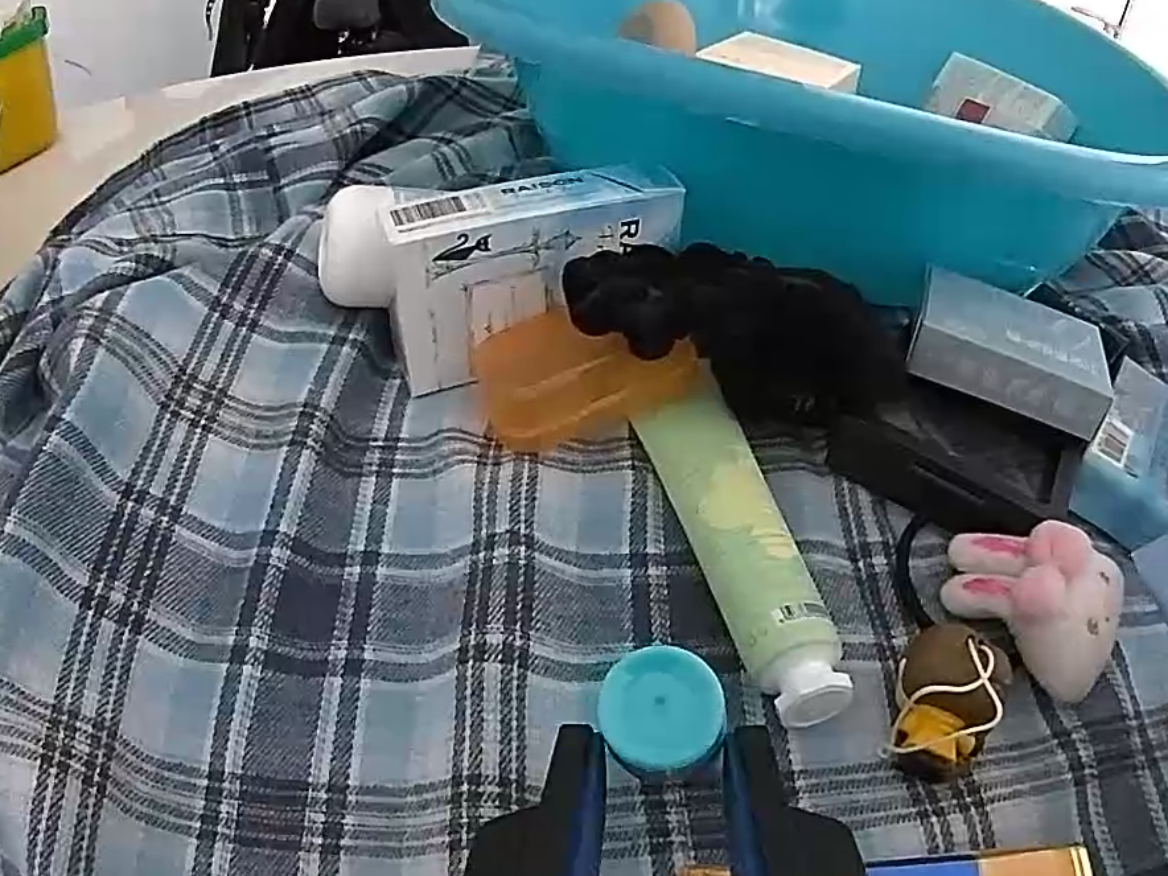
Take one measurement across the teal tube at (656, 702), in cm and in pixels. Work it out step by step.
Physical span ≈ 2.1 cm
Opposite edges: (631, 653), (690, 770)
Span in the image = √((690 - 631)² + (770 - 653)²) = 131 px
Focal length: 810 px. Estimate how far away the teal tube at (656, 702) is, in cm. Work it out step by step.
Depth = focal length × physical span / span in the image = 810 × 2.1 / 131 = 13.0 cm
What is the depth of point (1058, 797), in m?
0.171
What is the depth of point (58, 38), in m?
0.757
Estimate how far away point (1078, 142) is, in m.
0.339
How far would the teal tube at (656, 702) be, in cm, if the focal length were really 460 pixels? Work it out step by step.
Depth = focal length × physical span / span in the image = 460 × 2.1 / 131 = 7.4 cm
